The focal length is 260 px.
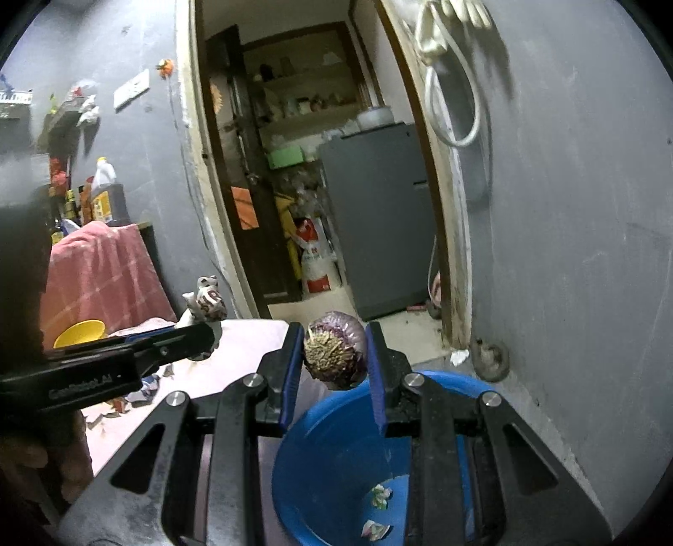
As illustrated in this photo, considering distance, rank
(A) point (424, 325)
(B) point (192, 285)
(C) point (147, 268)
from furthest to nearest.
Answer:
1. (A) point (424, 325)
2. (B) point (192, 285)
3. (C) point (147, 268)

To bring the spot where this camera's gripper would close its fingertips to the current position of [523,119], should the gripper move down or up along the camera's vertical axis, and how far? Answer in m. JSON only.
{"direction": "up", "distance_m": 0.377}

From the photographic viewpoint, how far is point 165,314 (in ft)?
2.192

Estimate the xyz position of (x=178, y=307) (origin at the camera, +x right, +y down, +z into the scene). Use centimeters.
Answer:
(-53.0, 13.8, 77.1)

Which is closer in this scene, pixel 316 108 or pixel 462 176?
pixel 462 176

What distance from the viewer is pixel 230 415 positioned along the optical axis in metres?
0.061

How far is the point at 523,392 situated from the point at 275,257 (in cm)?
145.8

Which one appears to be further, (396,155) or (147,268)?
(396,155)

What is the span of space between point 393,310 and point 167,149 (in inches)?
45.85

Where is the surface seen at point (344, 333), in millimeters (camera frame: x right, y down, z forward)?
(5, 28, 107)

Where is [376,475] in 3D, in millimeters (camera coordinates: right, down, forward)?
(83, 386, 357)

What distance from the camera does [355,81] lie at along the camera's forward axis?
5.230 feet

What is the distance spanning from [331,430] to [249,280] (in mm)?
626

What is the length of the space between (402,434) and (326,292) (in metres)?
1.639

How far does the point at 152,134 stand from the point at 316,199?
1.132 metres

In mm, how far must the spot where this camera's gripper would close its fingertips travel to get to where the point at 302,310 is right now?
1448

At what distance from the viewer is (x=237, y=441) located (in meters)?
0.052

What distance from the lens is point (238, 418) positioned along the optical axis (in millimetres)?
60

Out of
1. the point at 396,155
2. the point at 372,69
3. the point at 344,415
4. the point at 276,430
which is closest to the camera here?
the point at 276,430

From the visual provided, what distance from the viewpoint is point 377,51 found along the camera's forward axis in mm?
1180

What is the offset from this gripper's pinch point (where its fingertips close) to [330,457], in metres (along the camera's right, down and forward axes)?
(-0.003, 0.236, 0.167)

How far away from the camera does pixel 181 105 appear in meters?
0.584

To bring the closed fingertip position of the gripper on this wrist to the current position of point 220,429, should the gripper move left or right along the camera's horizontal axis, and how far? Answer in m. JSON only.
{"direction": "left", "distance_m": 0.031}

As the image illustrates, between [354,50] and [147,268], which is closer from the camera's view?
[147,268]

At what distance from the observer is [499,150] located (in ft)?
1.774

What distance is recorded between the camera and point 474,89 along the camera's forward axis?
47.8 cm

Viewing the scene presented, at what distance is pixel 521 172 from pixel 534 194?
0.218ft
